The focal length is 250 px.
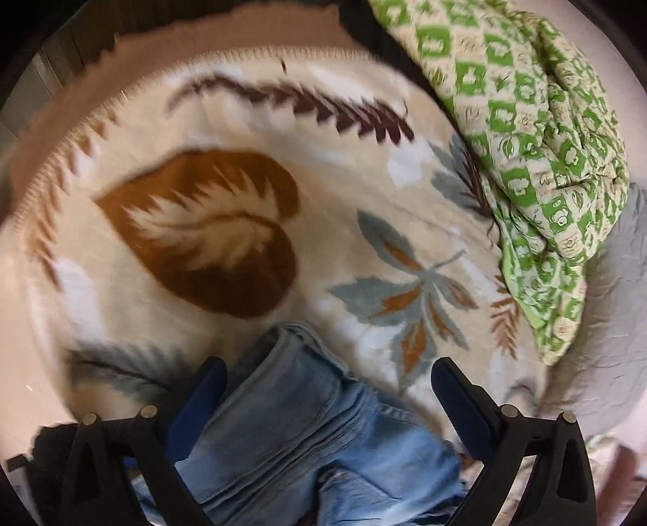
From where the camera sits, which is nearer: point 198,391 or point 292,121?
point 198,391

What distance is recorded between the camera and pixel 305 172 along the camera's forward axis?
0.165 m

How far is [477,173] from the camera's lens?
237mm

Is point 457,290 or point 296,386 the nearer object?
point 296,386

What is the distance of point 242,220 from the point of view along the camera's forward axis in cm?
14.7

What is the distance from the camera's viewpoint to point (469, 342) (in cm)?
23.3

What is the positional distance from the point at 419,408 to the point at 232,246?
0.700 feet

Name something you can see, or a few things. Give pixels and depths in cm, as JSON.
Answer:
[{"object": "pants", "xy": [307, 425], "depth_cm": 14.6}]

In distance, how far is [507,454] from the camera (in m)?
0.044

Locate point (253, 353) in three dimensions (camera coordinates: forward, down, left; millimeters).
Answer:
(151, 44, 47)

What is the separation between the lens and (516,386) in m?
0.292

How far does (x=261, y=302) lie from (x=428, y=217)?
0.539ft

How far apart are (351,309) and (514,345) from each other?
11.13 inches

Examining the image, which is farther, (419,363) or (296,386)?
(419,363)

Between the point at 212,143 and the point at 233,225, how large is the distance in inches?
2.57

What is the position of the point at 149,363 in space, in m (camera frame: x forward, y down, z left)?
(0.128, 0.053, 0.118)

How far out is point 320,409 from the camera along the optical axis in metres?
0.151

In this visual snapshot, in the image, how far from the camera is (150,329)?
0.425 ft
